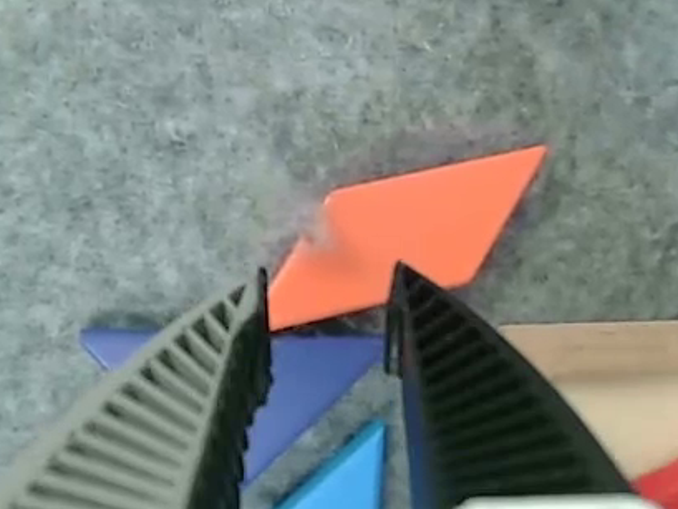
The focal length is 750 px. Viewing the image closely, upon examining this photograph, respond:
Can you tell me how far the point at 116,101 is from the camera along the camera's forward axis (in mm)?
158

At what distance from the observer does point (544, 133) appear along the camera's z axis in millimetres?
168

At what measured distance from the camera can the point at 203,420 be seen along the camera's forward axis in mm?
96

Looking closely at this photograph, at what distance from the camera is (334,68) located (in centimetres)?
16.3

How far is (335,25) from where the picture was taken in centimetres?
16.2

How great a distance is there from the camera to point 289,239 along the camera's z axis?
0.163m

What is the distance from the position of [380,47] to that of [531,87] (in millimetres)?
35

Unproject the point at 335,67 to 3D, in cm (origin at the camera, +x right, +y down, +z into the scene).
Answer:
(-0.1, -4.1, 16.3)

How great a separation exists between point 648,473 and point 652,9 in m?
0.105

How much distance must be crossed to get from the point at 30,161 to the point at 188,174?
0.032 meters

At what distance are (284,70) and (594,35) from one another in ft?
0.232

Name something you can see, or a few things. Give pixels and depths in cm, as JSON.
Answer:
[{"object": "orange parallelogram", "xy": [408, 232], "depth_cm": 15.8}]

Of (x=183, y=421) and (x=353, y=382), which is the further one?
(x=353, y=382)

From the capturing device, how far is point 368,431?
0.164 meters

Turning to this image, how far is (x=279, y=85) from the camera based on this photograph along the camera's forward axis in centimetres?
16.2

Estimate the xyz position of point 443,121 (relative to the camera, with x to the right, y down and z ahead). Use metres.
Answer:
(0.023, -0.030, 0.166)

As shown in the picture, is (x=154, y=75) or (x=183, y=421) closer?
(x=183, y=421)
